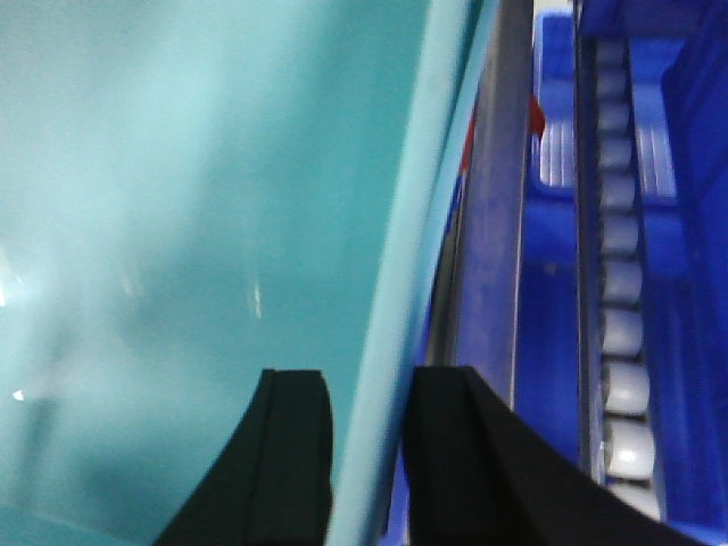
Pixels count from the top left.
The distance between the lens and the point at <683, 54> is 491 millimeters.
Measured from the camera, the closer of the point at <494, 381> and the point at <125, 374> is the point at <125, 374>.
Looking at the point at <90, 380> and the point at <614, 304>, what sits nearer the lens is the point at <90, 380>.
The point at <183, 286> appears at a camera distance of 234 millimeters.
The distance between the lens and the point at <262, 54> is 233 millimeters.
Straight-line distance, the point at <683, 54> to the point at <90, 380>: 518 millimeters.
